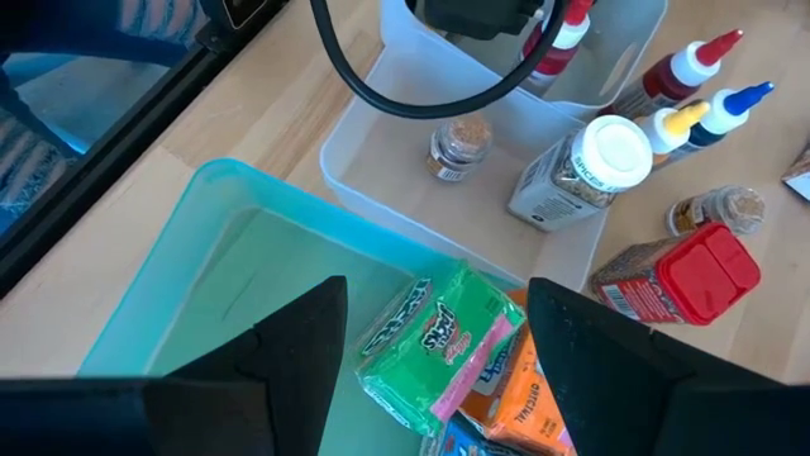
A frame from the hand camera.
Determine which is closer to the fingertips between the green packet and the small spice jar at x=729, y=204.
the green packet
Required end-effector translation to the white-capped jar at x=595, y=165 (inches)?
right 3.9 inches, up 0.2 inches, forward 5.2 inches
Would the gripper have to move left or right to meet the red-capped jar at x=673, y=280?
right
